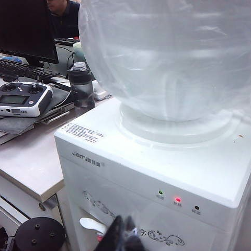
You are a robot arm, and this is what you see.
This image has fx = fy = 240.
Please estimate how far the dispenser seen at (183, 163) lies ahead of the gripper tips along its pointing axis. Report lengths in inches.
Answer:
7.2
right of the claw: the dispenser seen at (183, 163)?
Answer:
Yep.
